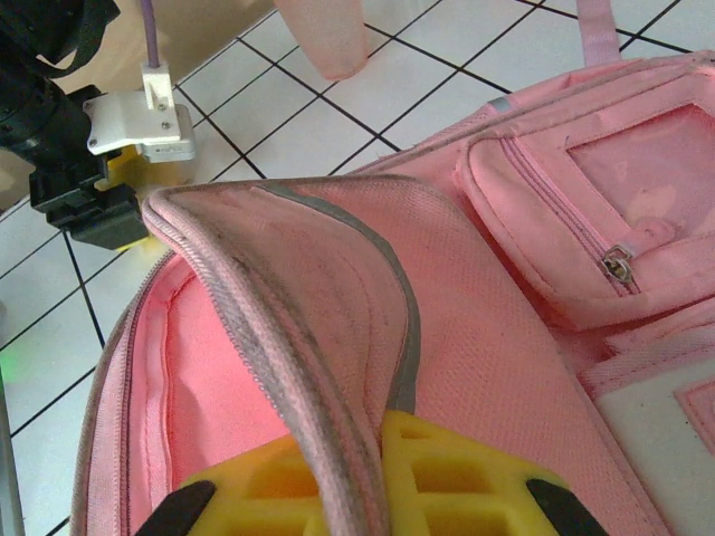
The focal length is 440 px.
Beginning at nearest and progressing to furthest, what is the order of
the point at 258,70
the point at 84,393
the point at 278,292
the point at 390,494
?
1. the point at 390,494
2. the point at 278,292
3. the point at 84,393
4. the point at 258,70

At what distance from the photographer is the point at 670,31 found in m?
0.35

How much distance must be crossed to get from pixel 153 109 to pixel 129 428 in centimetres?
26.4

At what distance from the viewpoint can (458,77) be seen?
39.8 cm

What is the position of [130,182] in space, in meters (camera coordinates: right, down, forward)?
(-0.206, -0.082, 0.398)

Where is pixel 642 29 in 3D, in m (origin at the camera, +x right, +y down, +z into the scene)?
(0.233, -0.198, 0.356)

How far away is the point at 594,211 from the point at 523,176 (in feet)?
0.13

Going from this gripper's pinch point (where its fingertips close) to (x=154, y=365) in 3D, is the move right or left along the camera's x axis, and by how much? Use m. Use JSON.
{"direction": "left", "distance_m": 0.089}

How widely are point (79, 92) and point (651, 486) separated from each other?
459mm

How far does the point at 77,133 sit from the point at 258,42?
0.968 ft

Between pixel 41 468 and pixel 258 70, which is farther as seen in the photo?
pixel 258 70

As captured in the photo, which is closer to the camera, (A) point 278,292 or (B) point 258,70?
(A) point 278,292

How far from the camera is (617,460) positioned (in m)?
0.17

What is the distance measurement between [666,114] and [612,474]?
0.635 ft

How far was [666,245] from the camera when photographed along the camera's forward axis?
21.6cm

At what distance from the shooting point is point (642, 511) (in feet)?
0.53

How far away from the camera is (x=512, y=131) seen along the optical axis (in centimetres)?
24.6

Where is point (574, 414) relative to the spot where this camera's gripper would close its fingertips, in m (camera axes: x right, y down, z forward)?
(0.083, 0.021, 0.079)

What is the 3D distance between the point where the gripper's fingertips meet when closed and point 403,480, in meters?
0.03

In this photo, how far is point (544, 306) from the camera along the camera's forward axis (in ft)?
0.73

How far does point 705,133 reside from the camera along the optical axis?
0.772 feet

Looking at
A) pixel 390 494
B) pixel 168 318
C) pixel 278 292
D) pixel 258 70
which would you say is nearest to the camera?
pixel 390 494

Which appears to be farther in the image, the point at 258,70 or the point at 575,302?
the point at 258,70

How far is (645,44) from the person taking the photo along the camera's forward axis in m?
0.35

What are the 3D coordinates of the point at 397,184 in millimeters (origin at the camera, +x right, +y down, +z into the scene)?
(19, -41, 206)

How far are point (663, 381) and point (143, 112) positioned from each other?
37.8 cm

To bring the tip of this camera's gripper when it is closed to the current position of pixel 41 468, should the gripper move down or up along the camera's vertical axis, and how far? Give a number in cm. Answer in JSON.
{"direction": "down", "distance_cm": 11.5}
